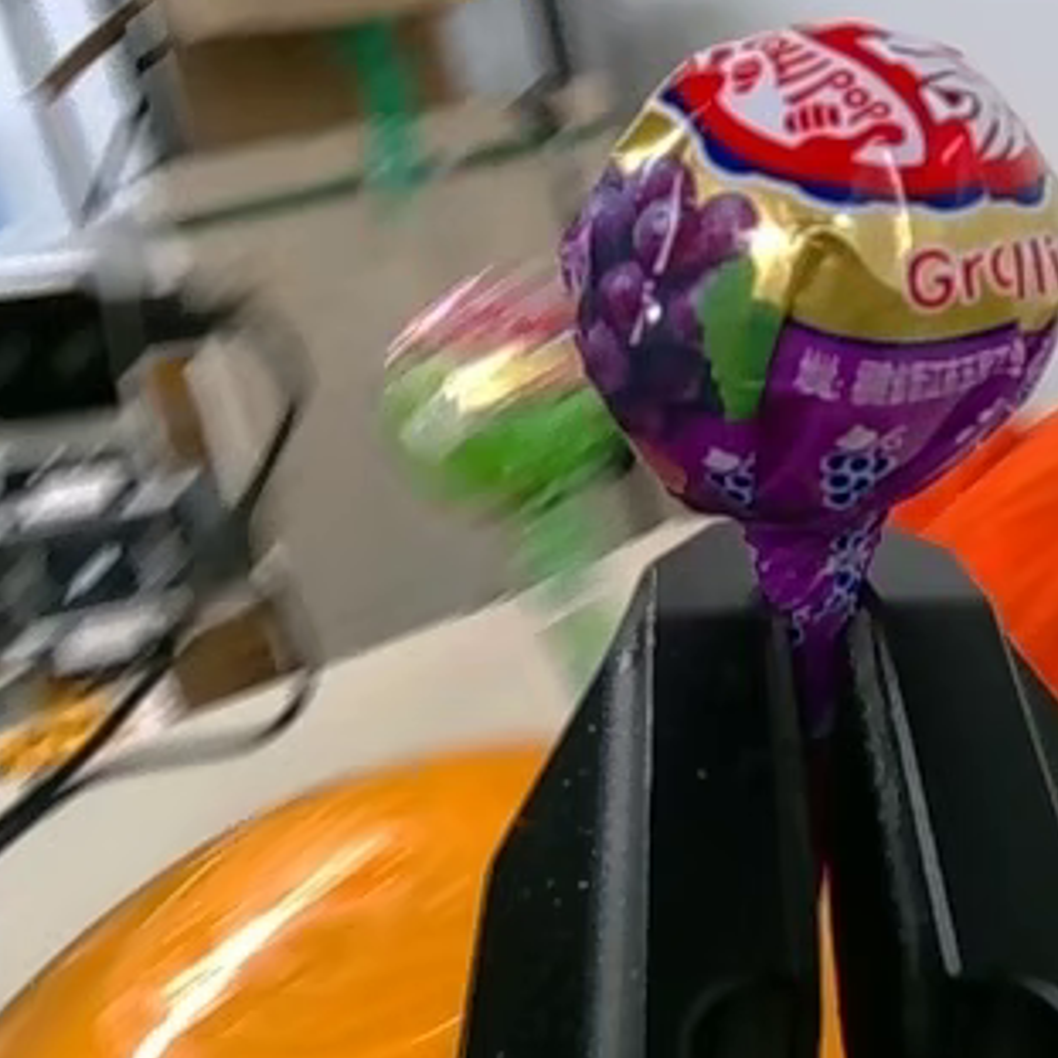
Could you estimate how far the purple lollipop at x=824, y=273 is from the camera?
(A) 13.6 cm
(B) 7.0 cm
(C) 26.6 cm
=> B
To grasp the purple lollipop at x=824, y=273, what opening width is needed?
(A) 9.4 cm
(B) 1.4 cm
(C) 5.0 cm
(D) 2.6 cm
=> D
